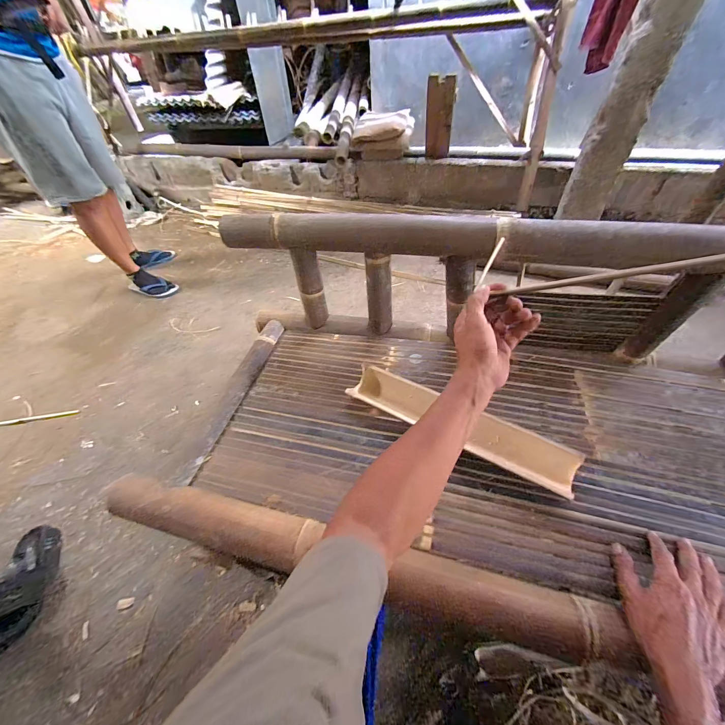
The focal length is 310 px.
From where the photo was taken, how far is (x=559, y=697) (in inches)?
22.94

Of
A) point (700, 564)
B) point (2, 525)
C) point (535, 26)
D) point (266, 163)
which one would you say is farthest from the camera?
point (266, 163)

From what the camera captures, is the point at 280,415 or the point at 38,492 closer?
the point at 280,415

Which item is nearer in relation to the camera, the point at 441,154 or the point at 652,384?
the point at 652,384

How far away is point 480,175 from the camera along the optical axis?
158.0 centimetres

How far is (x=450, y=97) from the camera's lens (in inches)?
56.77

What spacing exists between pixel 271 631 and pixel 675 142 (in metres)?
2.458

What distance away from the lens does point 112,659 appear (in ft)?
2.220

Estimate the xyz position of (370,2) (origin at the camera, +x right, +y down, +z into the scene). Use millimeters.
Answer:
(42, -1820, 1586)

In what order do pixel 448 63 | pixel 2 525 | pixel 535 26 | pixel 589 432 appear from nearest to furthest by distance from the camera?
pixel 589 432 < pixel 2 525 < pixel 535 26 < pixel 448 63

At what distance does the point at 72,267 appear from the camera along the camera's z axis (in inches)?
66.20

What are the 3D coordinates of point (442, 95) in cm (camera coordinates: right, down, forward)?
(36.7, -123.0, 144.5)

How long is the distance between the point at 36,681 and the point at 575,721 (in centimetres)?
107.1

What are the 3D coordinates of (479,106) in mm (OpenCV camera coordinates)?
(628, -1372, 1679)

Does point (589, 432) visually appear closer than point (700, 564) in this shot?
No

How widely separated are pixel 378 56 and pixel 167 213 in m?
1.641

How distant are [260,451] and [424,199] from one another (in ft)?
5.421

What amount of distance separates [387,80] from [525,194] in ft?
3.393

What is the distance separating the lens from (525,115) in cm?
166.5

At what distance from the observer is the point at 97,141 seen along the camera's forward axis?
1343mm

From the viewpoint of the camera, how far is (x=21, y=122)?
103.0 cm

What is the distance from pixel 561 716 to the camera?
22.48 inches

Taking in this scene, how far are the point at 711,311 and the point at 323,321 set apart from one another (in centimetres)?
154.1
